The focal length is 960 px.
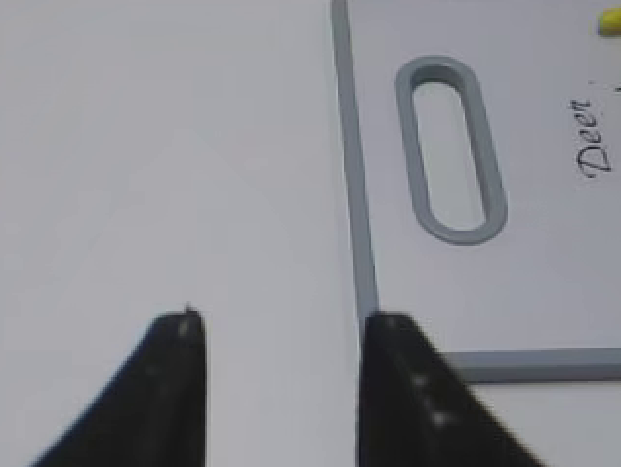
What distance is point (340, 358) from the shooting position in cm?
38.7

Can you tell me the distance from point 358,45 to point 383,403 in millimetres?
394

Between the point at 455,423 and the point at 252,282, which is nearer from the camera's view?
the point at 455,423

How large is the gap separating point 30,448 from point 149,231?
10.4cm

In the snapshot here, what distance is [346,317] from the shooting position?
0.397 metres

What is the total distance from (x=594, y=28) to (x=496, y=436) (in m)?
0.428

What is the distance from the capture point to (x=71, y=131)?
45.7cm

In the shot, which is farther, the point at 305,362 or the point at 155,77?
the point at 155,77

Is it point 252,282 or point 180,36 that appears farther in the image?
point 180,36

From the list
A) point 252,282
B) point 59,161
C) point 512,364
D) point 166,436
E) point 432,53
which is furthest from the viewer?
point 432,53

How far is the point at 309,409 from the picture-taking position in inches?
14.74

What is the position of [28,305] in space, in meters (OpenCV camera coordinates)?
(-0.118, 0.030, 0.402)

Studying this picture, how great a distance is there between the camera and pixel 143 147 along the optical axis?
451 millimetres

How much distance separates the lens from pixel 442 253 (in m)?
0.409

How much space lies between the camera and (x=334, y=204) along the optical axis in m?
0.429

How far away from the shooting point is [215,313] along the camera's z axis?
399 mm

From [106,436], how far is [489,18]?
1.426 ft

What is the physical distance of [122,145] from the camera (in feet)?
1.480

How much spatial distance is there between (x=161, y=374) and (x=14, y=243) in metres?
0.340

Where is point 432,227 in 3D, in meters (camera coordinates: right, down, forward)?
(0.052, -0.003, 0.415)

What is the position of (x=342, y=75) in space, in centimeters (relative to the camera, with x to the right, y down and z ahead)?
(1.6, -7.8, 47.0)

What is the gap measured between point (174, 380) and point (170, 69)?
1.306ft

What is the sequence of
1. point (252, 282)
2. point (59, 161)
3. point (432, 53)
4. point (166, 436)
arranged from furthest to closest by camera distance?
point (432, 53), point (59, 161), point (252, 282), point (166, 436)
